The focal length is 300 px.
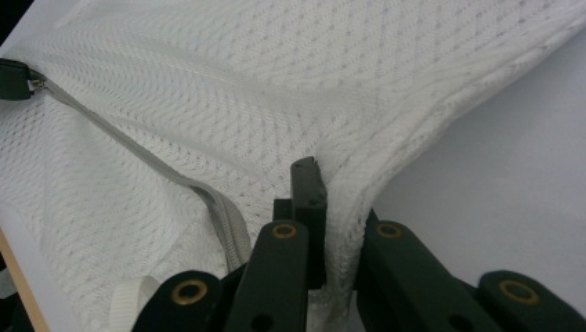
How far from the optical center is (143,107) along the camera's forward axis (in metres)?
0.20

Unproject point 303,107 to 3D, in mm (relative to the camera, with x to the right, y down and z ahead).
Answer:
(5, -27, 140)

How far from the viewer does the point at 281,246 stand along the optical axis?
67 mm

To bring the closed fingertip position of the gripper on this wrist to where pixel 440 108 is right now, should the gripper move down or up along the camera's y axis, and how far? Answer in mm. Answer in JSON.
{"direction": "up", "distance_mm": 23}

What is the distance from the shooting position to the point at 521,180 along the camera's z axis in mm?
106

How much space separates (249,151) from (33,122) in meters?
0.22

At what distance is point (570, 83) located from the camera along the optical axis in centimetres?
9.3

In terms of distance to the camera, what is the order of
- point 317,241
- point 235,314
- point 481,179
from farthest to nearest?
point 481,179 > point 317,241 > point 235,314

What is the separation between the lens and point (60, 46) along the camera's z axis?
0.845 feet

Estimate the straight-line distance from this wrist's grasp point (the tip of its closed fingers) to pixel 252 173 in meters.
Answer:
0.04

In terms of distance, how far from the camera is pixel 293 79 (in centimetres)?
15.1

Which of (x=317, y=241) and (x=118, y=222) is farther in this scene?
(x=118, y=222)

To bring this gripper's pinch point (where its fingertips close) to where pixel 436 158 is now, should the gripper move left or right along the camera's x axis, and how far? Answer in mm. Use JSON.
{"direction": "right", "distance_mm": 47}

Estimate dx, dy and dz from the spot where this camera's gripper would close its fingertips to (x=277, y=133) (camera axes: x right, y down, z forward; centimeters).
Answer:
(-1.6, -2.2, 3.0)

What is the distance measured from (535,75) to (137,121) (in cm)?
20.3

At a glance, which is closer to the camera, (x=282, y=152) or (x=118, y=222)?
(x=282, y=152)

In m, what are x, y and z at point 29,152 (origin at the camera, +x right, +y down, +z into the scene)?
(-0.210, -0.010, 0.238)

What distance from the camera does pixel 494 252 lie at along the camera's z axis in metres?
0.10

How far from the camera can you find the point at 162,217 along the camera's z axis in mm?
163

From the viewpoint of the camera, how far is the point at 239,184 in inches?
5.49

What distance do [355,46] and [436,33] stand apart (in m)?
0.04

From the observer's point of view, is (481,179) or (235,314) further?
(481,179)

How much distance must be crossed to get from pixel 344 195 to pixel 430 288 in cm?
3.4

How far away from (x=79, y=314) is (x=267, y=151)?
0.14 metres

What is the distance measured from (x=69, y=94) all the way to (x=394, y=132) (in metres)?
0.26

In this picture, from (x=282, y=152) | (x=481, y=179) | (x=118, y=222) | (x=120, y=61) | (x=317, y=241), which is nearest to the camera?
(x=317, y=241)

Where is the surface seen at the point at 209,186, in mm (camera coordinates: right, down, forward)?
(-40, 10, 146)
